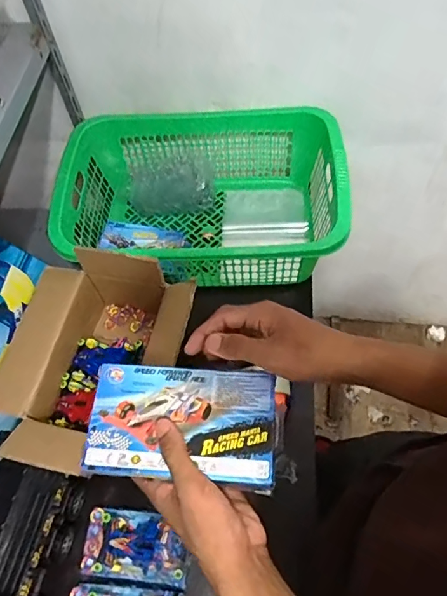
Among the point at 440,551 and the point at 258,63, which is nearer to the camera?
the point at 440,551

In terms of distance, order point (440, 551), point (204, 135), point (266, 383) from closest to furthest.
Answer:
point (440, 551)
point (266, 383)
point (204, 135)

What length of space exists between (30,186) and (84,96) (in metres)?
0.350

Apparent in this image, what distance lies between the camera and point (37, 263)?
996mm

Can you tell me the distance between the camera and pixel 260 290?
958 mm

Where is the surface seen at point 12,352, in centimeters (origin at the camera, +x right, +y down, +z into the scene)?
(-38.8, 10.1, 83.8)

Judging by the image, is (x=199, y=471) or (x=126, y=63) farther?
(x=126, y=63)

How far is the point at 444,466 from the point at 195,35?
2.783ft

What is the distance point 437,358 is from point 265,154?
0.771 metres

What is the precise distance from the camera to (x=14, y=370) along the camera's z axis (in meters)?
0.792

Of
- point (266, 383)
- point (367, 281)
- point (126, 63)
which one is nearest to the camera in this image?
point (266, 383)

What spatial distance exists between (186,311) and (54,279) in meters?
0.297

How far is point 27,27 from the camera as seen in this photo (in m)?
0.782

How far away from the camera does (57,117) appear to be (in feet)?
3.457

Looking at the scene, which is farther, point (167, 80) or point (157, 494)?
point (167, 80)

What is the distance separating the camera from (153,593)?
2.324 ft

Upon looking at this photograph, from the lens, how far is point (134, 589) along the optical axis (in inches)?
27.90

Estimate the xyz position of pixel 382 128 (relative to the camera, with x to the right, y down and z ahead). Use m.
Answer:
(0.358, -0.382, 1.026)

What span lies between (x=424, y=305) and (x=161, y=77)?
1.158 metres

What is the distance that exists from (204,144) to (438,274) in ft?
2.910

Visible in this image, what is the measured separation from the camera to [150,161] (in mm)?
1056

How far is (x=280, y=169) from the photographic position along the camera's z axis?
3.588 feet

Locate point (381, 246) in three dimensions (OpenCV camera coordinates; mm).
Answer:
(487, -160, 1407)
